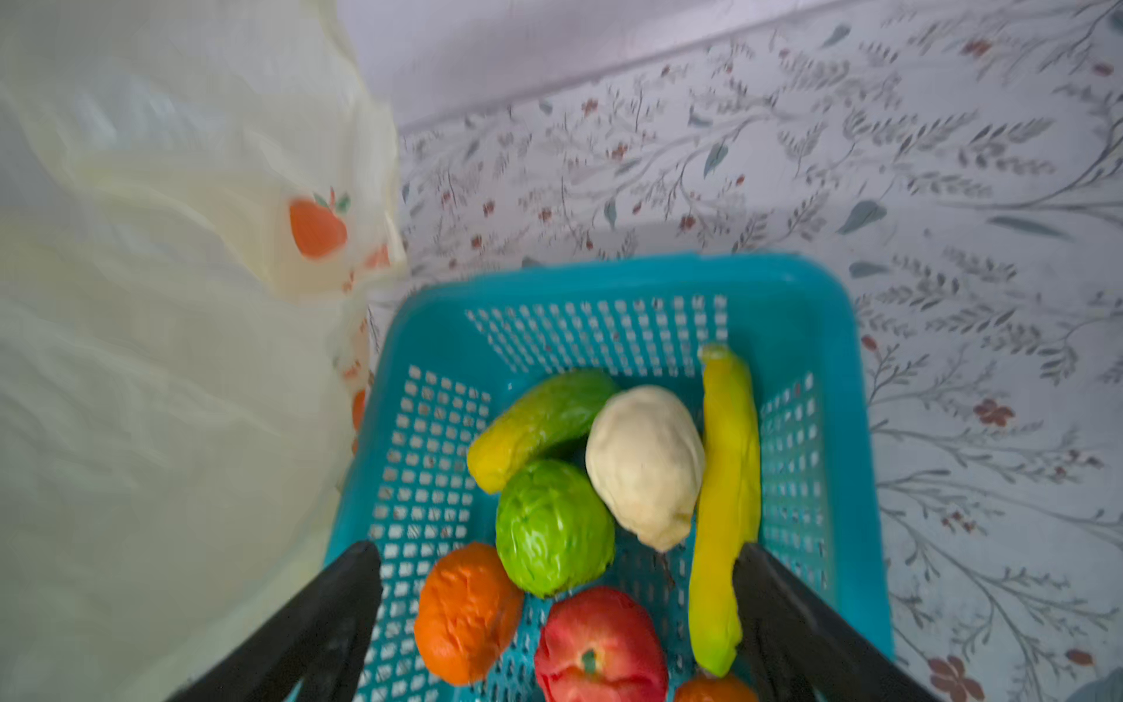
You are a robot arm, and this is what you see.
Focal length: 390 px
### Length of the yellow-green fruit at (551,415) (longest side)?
11.8 centimeters

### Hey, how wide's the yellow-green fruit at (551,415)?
3.9 centimeters

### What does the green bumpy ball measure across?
6.6 centimeters

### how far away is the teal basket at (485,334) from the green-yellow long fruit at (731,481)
18.2 centimeters

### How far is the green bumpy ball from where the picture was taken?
21.2 centimeters

